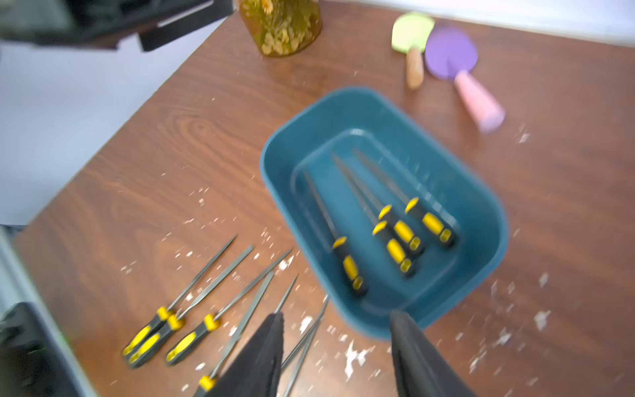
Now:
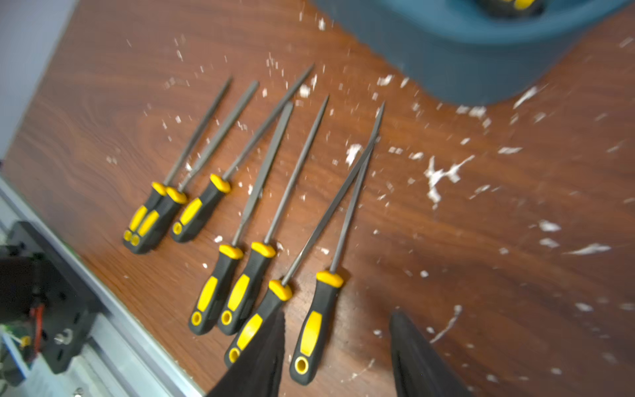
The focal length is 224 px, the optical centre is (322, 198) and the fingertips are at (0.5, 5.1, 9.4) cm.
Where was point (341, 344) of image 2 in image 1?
out of view
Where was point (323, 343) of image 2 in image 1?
out of view
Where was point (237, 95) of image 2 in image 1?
[237, 251]
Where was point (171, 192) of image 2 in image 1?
[172, 319]
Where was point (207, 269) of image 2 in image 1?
[186, 391]
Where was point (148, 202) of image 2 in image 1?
[151, 323]
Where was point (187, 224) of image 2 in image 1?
[180, 352]
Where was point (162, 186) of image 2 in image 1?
[166, 311]
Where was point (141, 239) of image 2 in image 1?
[139, 357]
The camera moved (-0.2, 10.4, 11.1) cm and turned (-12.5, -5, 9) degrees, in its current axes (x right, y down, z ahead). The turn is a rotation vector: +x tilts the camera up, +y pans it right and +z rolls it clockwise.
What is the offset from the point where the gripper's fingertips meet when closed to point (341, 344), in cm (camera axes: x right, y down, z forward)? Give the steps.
Match in image 1: out of view, so can't triangulate
Depth: about 14.2 cm
Right of the camera: about 1.2 cm
Down from the camera: about 8.6 cm
From the fingertips = (right, down, depth) - fingertips = (1.2, 8.6, 14.2) - (0.5, 5.1, 9.4) = (0.7, 3.5, 4.8) cm
Between the fingers? no
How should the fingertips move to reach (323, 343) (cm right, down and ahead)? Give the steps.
Match in image 1: out of view, so can't triangulate
Depth: about 13.6 cm
Right of the camera: about 0.0 cm
Down from the camera: about 8.2 cm
From the fingertips = (right, down, depth) - fingertips = (0.0, 8.2, 13.6) - (0.5, 5.1, 9.4) = (-0.5, 3.1, 4.2) cm
Between the fingers? no
